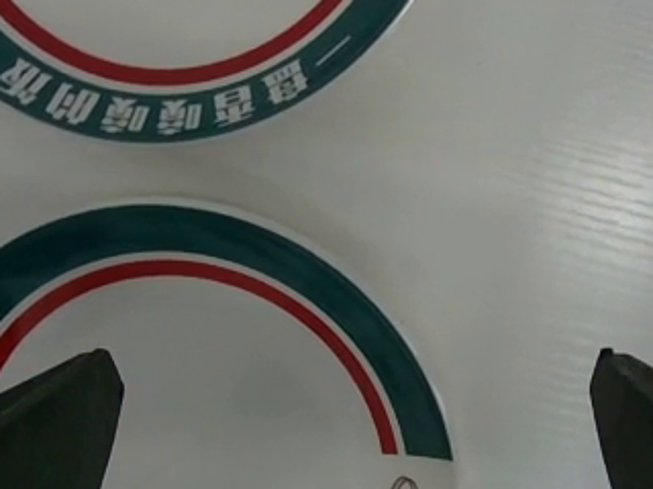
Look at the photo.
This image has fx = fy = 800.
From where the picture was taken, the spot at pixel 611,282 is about 25.7 cm away.
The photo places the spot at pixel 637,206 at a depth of 25.4 cm.
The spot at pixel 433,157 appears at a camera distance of 26.4 cm.
